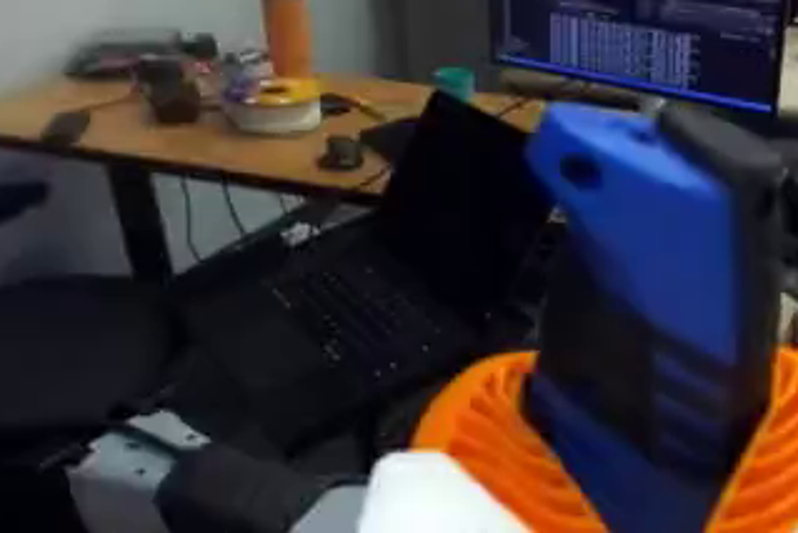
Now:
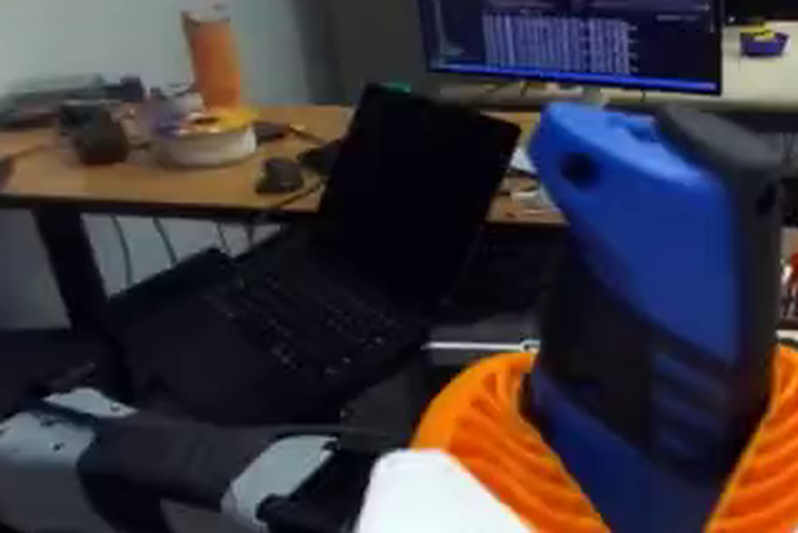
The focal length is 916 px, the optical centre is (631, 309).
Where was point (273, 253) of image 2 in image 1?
[332, 247]
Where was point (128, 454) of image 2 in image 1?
[202, 489]
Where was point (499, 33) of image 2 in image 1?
[564, 33]
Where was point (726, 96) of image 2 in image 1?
[781, 107]
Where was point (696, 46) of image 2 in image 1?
[756, 66]
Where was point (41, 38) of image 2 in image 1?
out of view
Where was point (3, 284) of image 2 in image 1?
[73, 230]
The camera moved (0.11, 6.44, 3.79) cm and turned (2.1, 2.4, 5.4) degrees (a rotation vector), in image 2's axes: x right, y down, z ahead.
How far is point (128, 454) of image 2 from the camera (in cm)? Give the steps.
Same point in image 1: (202, 489)
Lens distortion: small
Corrected for the turn = (202, 489) rotated by (-2.1, -2.4, -5.4) degrees = (171, 571)
Shift in y = 571 − 454 = 117 px
Pixels from centre = 571 − 309 = 262 px
Depth = (focal length × move down − pixels from centre × move ahead) ÷ shift = (916 × 6.44 − 262 × 3.79) ÷ 117 = (5899.04 − 992.98) ÷ 117 = 4906.06 ÷ 117 = 41.9 cm
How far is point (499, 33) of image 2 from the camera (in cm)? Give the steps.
Same point in image 1: (564, 33)
Lens distortion: small
Corrected for the turn = (564, 33) rotated by (-2.1, -2.4, -5.4) degrees = (502, 77)
Shift in y = 77 − 33 = 44 px
Pixels from centre = 77 − 309 = -232 px
Depth = (focal length × move down − pixels from centre × move ahead) ÷ shift = (916 × 6.44 − (-232) × 3.79) ÷ 44 = (5899.04 − (-879.28)) ÷ 44 = 6778.32 ÷ 44 = 154.1 cm
